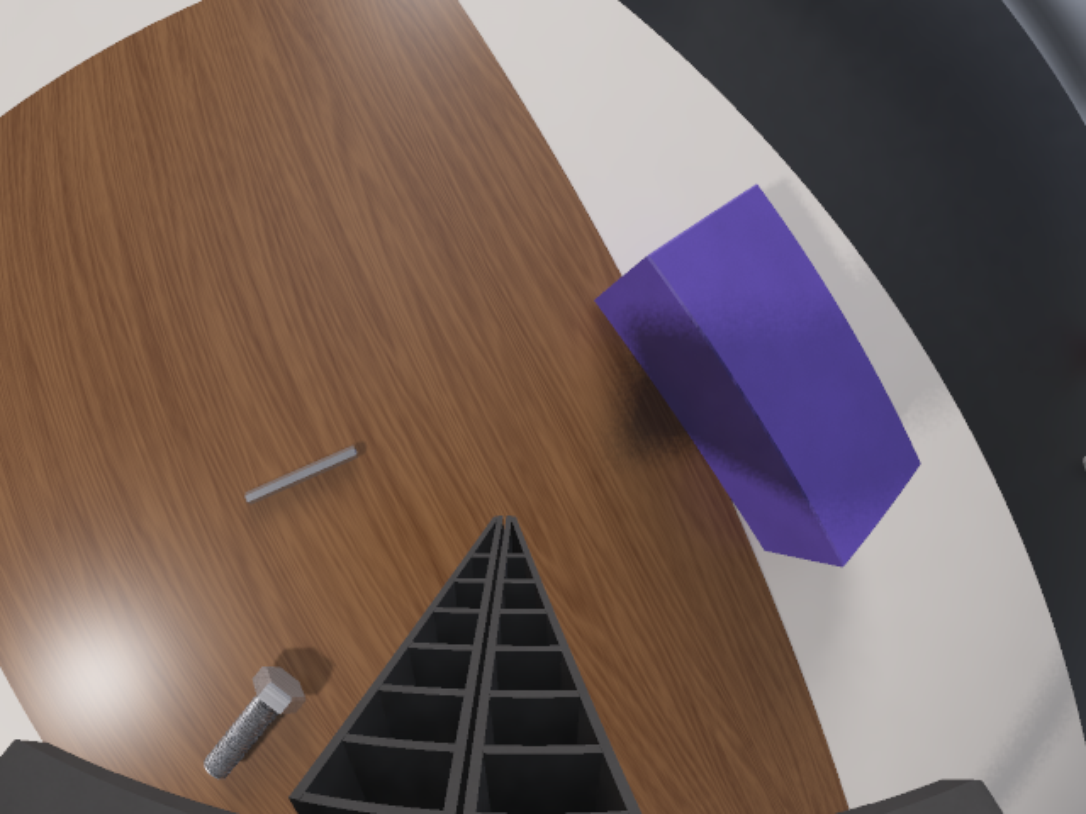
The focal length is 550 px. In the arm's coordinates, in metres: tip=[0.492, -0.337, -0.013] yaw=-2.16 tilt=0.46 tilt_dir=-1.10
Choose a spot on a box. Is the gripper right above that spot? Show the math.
Box: at (767, 380)
Going straight down, the gripper lands at: (477, 513)
Gap right in the picture ~ 0.095 m
Gap up in the picture ~ 0.048 m
Picture right, in the arm's axes = (cos(yaw), sin(yaw)) = (cos(-2.16), sin(-2.16)) = (-0.556, -0.831)
Picture up, in the arm's axes = (-sin(yaw), cos(yaw)) = (0.831, -0.556)
Move = gap right * picture right + gap up * picture up = 0.095 * (-0.556, -0.831) + 0.048 * (0.831, -0.556) = (-0.013, -0.106) m
Target = tip + move = (0.492, -0.337) + (-0.013, -0.106) = (0.479, -0.443) m
Distance to move = sqrt((-0.013)**2 + (-0.106)**2) = 0.107 m
Lined up (within 0.02 m)? 0.107 >= 0.02, so no
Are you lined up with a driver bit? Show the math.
Driver bit: at (301, 475)
Going straight down, the gripper lands at: (477, 513)
Gap right in the picture ~ -0.069 m
Gap up in the picture ~ 0.014 m
Picture right, in the arm's axes = (cos(yaw), sin(yaw)) = (cos(-2.16), sin(-2.16)) = (-0.556, -0.831)
Picture up, in the arm's axes = (-sin(yaw), cos(yaw)) = (0.831, -0.556)
Move = gap right * picture right + gap up * picture up = -0.069 * (-0.556, -0.831) + 0.014 * (0.831, -0.556) = (0.050, 0.050) m
Target = tip + move = (0.492, -0.337) + (0.050, 0.050) = (0.542, -0.287) m
Distance to move = sqrt(0.050**2 + 0.050**2) = 0.071 m
Lined up (within 0.02 m)? 0.071 >= 0.02, so no
